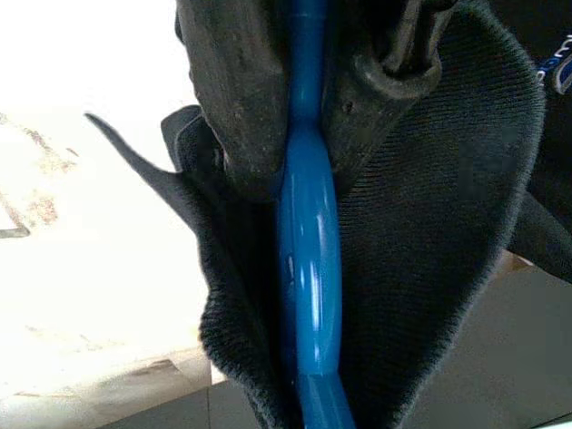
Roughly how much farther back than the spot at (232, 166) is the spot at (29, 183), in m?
Approximately 0.734 m.

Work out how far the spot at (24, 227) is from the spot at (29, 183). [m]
Just about 0.122 m.

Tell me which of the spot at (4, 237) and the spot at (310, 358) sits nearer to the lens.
the spot at (310, 358)

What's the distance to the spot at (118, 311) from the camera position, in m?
1.025 m from the camera.

